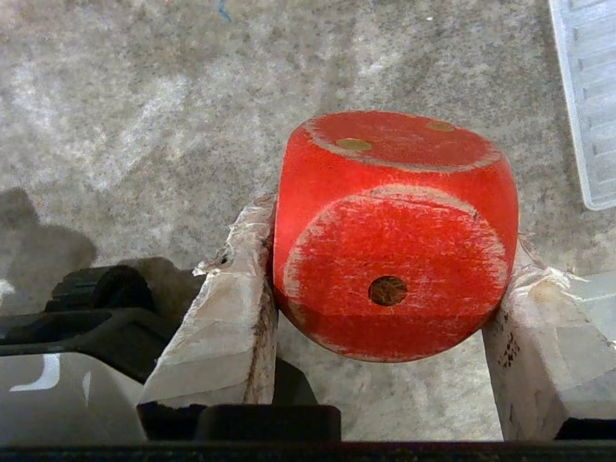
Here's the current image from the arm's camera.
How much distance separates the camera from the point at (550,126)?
458 millimetres

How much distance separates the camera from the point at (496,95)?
459 millimetres

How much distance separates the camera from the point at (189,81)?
507 millimetres

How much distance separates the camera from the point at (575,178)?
467 millimetres

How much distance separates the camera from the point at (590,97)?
445 millimetres

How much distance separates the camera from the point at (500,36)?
445 millimetres

